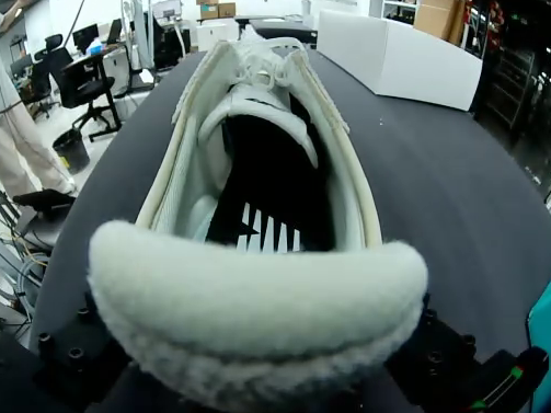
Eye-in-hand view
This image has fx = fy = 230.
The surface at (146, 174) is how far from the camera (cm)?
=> Around 19.0 cm.
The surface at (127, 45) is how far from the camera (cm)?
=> Around 132.5 cm.
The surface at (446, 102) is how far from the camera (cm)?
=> Around 36.6 cm.
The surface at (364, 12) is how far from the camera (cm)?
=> Around 305.0 cm.
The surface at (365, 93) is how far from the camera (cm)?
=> Around 35.2 cm.
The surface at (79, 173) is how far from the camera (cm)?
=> Around 125.2 cm.
